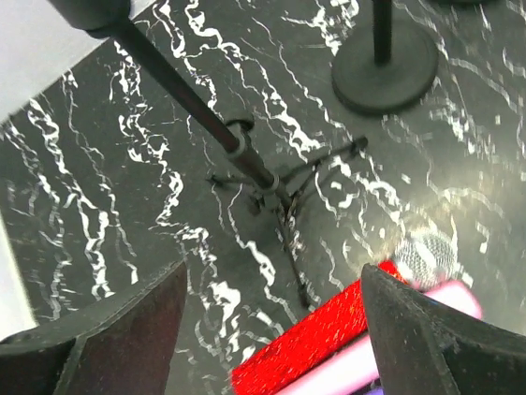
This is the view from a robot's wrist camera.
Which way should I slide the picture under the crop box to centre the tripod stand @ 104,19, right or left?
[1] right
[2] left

[1] right

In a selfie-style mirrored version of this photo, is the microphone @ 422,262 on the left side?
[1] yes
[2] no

[1] yes

